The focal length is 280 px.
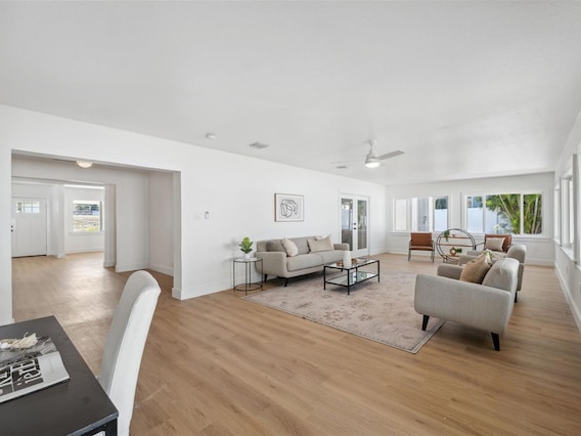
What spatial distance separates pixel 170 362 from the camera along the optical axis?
2604 millimetres

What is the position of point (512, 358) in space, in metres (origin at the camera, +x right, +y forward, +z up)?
(2.04, 2.50, -1.29)

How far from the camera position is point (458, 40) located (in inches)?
71.6

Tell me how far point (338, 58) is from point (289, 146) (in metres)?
2.65

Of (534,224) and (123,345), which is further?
(534,224)

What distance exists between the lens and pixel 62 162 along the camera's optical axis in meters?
6.06

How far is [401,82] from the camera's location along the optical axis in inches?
94.8

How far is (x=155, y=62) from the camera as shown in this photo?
7.25ft

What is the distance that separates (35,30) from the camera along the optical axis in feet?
6.14

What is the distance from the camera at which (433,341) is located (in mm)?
2878

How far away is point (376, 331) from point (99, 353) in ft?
9.25

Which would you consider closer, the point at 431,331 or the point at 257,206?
the point at 431,331

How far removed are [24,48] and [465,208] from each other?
970 cm

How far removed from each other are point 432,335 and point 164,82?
3.64 m

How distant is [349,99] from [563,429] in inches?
115

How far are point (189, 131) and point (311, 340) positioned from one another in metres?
3.11

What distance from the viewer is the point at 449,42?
6.04 feet

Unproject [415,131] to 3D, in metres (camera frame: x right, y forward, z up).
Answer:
(1.69, 3.74, 1.16)

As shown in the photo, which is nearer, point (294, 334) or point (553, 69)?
point (553, 69)

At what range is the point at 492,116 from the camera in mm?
3142

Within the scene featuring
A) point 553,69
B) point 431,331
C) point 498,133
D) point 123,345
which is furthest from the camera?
point 498,133

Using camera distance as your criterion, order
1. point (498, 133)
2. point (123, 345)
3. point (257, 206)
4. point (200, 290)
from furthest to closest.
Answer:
point (257, 206), point (200, 290), point (498, 133), point (123, 345)

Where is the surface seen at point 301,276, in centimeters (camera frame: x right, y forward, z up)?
(24, 603, -125)
